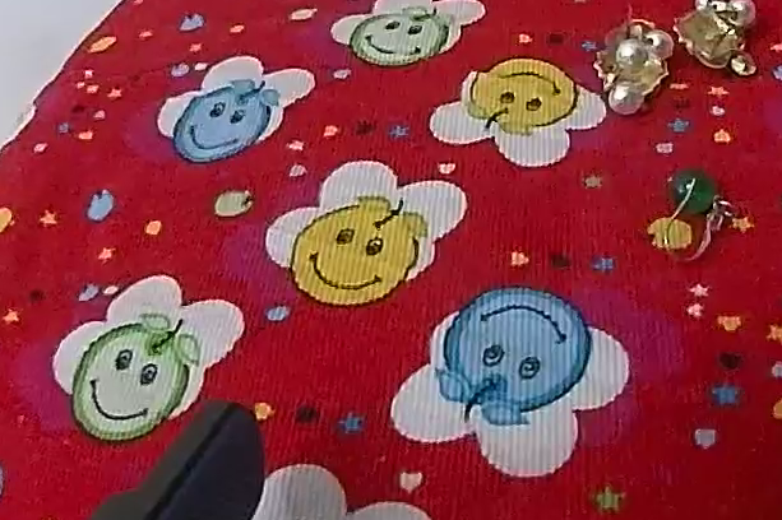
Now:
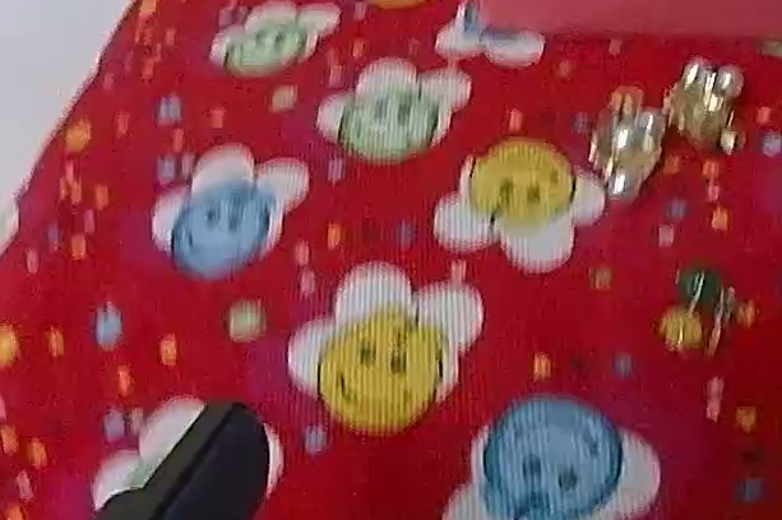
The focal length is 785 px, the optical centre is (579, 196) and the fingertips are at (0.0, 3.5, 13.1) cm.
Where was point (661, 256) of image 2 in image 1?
[657, 165]
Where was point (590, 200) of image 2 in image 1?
[590, 112]
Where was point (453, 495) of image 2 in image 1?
[408, 375]
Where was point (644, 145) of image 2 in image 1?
[649, 60]
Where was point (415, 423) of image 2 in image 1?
[380, 304]
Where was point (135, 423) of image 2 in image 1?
[108, 296]
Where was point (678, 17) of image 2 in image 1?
out of view
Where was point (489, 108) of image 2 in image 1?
[499, 29]
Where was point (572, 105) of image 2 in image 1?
[582, 29]
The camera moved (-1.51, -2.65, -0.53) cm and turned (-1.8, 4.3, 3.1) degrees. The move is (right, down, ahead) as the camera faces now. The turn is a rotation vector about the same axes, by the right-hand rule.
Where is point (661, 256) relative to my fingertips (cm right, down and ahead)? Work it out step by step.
Match in image 1: (657, 165)
Lens distortion: small
Without the rotation = (657, 165) rotated by (1.8, -4.3, -3.1) degrees = (595, 138)
Parallax in y = 138 - 256 = -118 px
Pixels from centre = 138 - 196 = -58 px
Depth = (focal length * move down - pixels from centre * move ahead) / parallax = (785 * (-2.65) - (-58) * (-0.53)) / (-118) = (-2080.25 - 30.74) / (-118) = -2110.99 / (-118) = 17.9 cm
Right of the camera = (x - centre x) * depth / focal length = (661 - 579) * 17.9 / 785 = 1.9 cm
Down from the camera = (y - centre y) * depth / focal length = (256 - 196) * 17.9 / 785 = 1.4 cm
Offset = (right, down, depth) - fingertips = (1.9, 1.4, 17.9) - (0.0, 3.5, 13.1) = (1.9, -2.1, 4.8) cm
If I closed now, would that point be between the fingertips? no
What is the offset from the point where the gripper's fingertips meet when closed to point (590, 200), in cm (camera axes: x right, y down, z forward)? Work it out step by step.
Match in image 1: (590, 112)
Lens distortion: small
Without the rotation = (590, 112) rotated by (1.8, -4.3, -3.1) degrees = (526, 88)
Parallax in y = 88 - 200 = -112 px
Pixels from centre = 88 - 196 = -108 px
Depth = (focal length * move down - pixels from centre * move ahead) / parallax = (785 * (-2.65) - (-108) * (-0.53)) / (-112) = (-2080.25 - 57.24) / (-112) = -2137.49 / (-112) = 19.1 cm
Right of the camera = (x - centre x) * depth / focal length = (590 - 579) * 19.1 / 785 = 0.3 cm
Down from the camera = (y - centre y) * depth / focal length = (200 - 196) * 19.1 / 785 = 0.1 cm
Offset = (right, down, depth) - fingertips = (0.3, 0.1, 19.1) - (0.0, 3.5, 13.1) = (0.3, -3.4, 6.0) cm
If I closed now, would that point be between the fingertips? no
